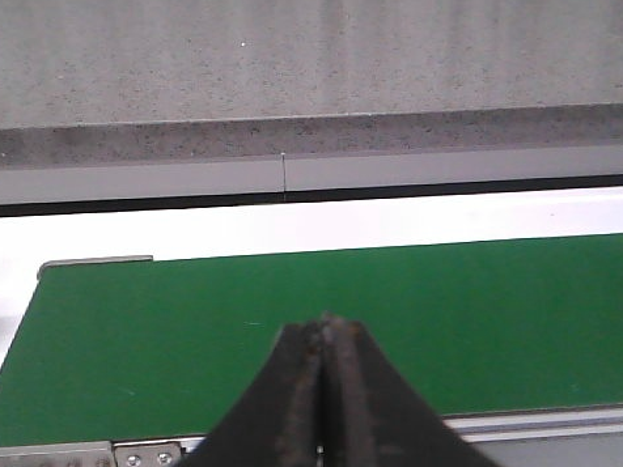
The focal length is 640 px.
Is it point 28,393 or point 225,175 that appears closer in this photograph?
point 28,393

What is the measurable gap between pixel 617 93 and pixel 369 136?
0.771ft

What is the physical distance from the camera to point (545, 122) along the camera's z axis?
1.926 feet

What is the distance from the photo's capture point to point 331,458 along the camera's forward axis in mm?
97

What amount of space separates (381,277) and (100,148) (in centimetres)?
30.3

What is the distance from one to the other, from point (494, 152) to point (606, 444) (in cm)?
29.4

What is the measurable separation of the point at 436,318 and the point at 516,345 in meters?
0.049

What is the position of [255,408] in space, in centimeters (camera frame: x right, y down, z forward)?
(-0.7, 2.3, 8.6)

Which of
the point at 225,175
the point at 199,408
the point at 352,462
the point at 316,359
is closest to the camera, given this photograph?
the point at 352,462

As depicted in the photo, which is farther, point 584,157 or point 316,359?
point 584,157

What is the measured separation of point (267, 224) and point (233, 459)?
1.740 ft

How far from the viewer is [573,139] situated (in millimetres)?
601

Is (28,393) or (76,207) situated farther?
(76,207)

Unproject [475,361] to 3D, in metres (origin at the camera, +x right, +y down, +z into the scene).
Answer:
(0.094, 0.074, 0.371)

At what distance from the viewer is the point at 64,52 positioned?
0.707 metres

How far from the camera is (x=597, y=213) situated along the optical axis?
60.4cm

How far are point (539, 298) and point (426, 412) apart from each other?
353 millimetres

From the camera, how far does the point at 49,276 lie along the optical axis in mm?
441

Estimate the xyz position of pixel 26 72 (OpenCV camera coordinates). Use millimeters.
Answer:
(-293, -166, 665)

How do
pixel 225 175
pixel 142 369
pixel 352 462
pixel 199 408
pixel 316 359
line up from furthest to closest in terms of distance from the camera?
pixel 225 175 → pixel 142 369 → pixel 199 408 → pixel 316 359 → pixel 352 462

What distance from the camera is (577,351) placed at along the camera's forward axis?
1.229ft

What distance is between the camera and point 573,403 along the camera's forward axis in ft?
1.131

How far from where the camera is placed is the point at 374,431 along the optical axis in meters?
0.079
